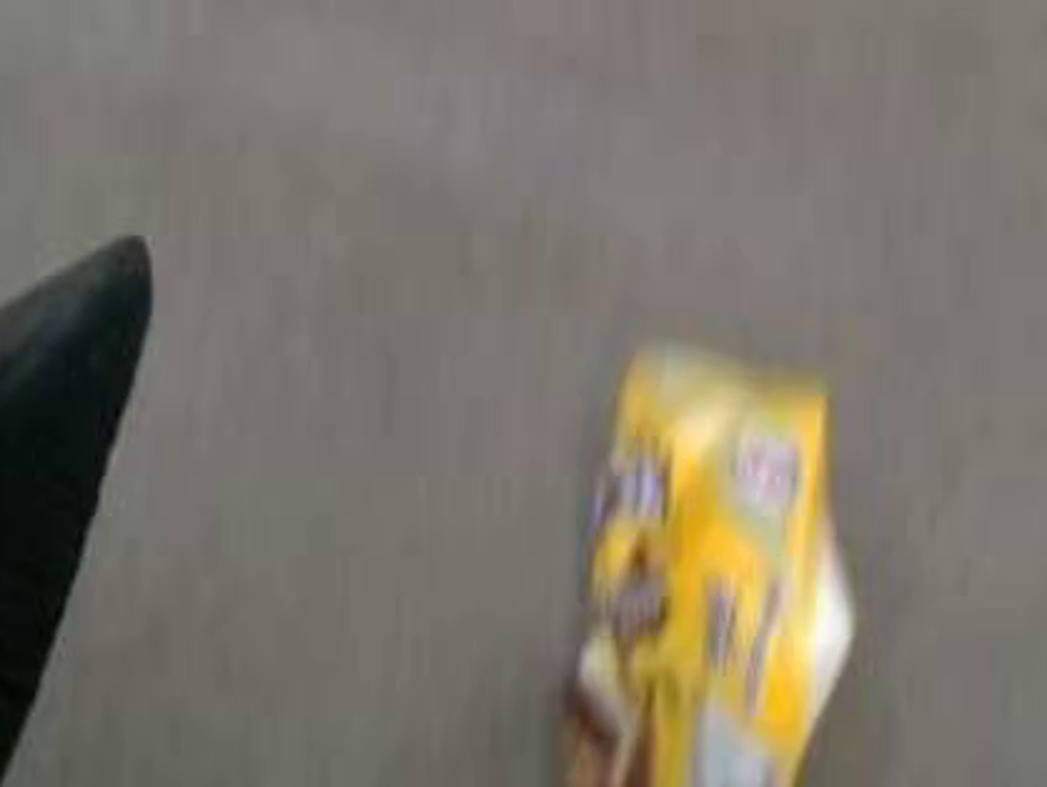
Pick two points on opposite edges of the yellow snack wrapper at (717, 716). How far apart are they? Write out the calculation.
Actual size ≈ 6.9 cm
Opposite edges: (568, 693), (810, 731)
Apparent size = sqrt((810 - 568)^2 + (731 - 693)^2) = 245 px
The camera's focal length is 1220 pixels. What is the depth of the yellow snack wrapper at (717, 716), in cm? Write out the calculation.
Distance from the camera = focal length * actual size / apparent size = 1220 * 6.9 / 245 = 34.4 cm
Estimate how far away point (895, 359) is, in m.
0.446
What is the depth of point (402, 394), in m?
0.408
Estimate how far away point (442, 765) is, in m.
0.340
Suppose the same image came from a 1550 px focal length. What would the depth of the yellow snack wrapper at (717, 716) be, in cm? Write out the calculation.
Distance from the camera = focal length * actual size / apparent size = 1550 * 6.9 / 245 = 43.7 cm
